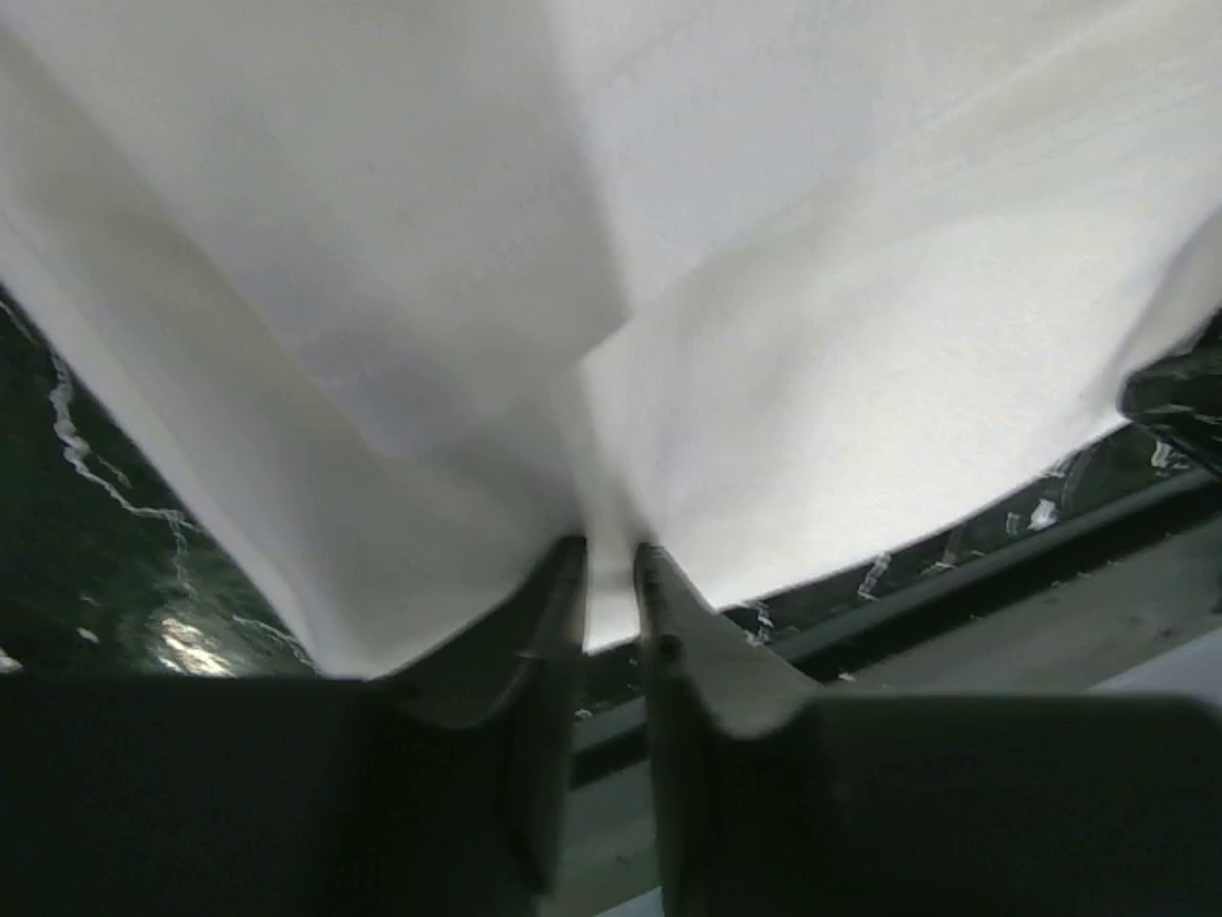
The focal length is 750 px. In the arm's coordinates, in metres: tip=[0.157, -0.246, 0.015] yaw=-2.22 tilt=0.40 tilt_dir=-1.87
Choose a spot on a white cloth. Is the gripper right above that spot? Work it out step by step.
White cloth: pixel (440, 287)
Where the gripper would land: (594, 542)
Offset right in the image: about -0.024 m
Offset up in the image: about 0.062 m
Image right, in the arm's axes = (cos(yaw), sin(yaw)) = (cos(-2.22), sin(-2.22)) = (-0.605, -0.797)
Image up, in the arm's axes = (-sin(yaw), cos(yaw)) = (0.797, -0.605)
Move = offset right * image right + offset up * image up = -0.024 * (-0.605, -0.797) + 0.062 * (0.797, -0.605) = (0.064, -0.018) m
Goal = tip + move = (0.157, -0.246) + (0.064, -0.018) = (0.221, -0.264) m
Distance to move = sqrt(0.064^2 + (-0.018)^2) = 0.066 m
Lined up (within 0.02 m)? 0.066 >= 0.02, so no
